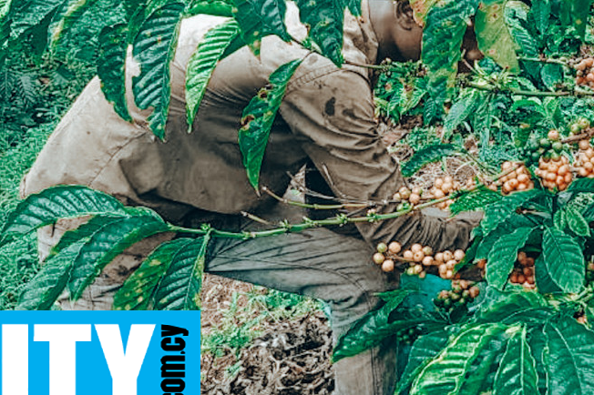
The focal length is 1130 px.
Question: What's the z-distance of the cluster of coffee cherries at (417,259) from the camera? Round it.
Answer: 5 ft.

